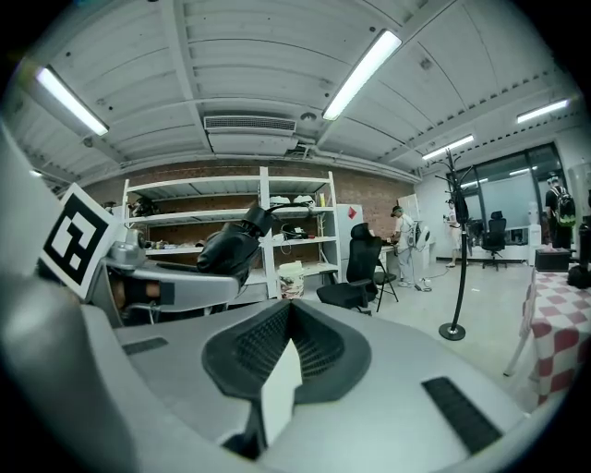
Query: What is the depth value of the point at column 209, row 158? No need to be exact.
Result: In camera coordinates, the point at column 209, row 158 has a depth of 7 ft.
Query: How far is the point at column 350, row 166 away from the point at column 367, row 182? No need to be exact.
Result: The distance of the point at column 350, row 166 from the point at column 367, row 182 is about 2 ft.
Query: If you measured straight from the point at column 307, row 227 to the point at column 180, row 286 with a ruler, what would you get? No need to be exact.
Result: The estimated distance from the point at column 180, row 286 to the point at column 307, row 227 is 8 ft.
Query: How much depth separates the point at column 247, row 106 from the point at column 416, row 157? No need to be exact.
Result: Depth-wise, the point at column 416, row 157 exceeds the point at column 247, row 106 by 4 ft.
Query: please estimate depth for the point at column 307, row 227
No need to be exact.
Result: Relative to the camera, the point at column 307, row 227 sits at a depth of 8 ft.
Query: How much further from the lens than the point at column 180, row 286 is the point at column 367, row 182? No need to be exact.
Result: Along the optical axis, the point at column 367, row 182 is offset behind the point at column 180, row 286 by 10 ft.
